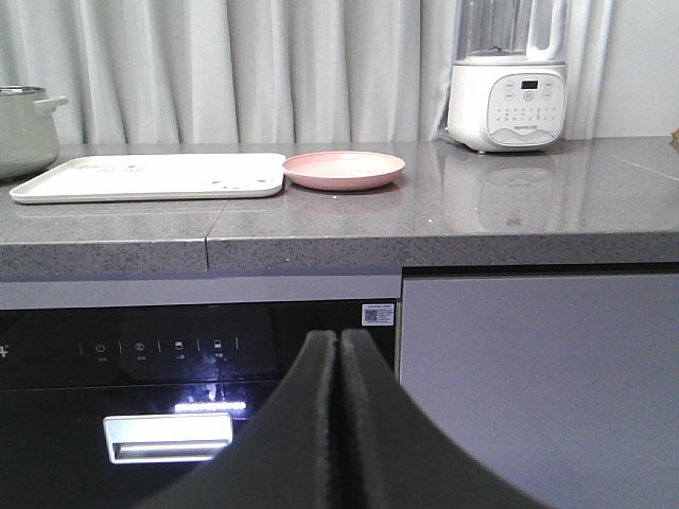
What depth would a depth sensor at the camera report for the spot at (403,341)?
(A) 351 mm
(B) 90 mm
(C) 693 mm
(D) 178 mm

C

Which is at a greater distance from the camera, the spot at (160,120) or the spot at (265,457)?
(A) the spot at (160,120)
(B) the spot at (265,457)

A

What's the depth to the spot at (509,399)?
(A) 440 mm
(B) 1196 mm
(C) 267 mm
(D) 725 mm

D

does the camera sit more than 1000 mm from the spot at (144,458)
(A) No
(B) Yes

A

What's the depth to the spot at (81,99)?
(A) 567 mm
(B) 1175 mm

B

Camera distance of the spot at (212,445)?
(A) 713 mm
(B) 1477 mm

A

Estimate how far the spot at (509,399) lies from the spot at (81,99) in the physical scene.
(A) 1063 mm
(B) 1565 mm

A

